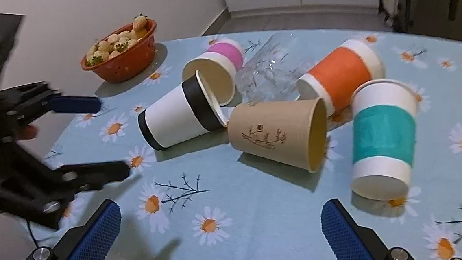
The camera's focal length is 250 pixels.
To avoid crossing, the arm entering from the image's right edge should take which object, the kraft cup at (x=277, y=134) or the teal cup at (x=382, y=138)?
the teal cup
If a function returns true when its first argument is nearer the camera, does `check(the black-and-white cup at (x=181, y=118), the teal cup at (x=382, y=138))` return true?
no
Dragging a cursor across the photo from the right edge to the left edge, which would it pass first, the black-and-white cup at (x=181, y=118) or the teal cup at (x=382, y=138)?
the teal cup
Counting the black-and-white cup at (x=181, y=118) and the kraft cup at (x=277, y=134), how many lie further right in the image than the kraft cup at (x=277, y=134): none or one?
none
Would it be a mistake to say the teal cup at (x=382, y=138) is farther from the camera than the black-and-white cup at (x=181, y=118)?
yes
